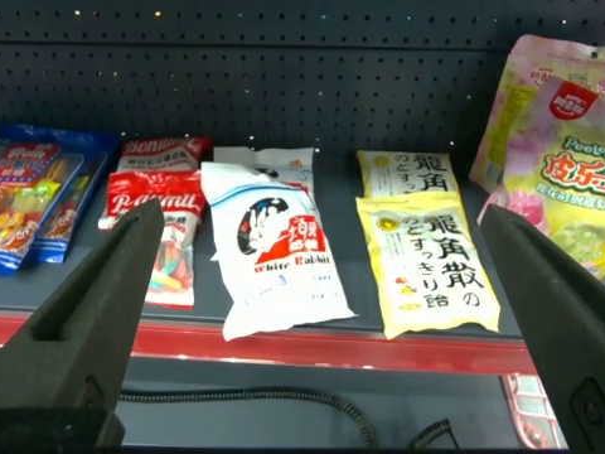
* **measured depth of the point at column 43, row 256:** 44 centimetres
* **depth at the point at column 4, row 261:** 41 centimetres
* **the point at column 274, row 251–the point at column 575, row 23 distance:** 40 centimetres
* **the point at column 472, row 174 depth estimate:** 55 centimetres
* **the point at column 575, row 23 camera range:** 44 centimetres
* **estimated depth of the point at column 274, row 251:** 41 centimetres
* **the point at column 565, row 95 or the point at column 261, row 384 in front:** the point at column 565, row 95
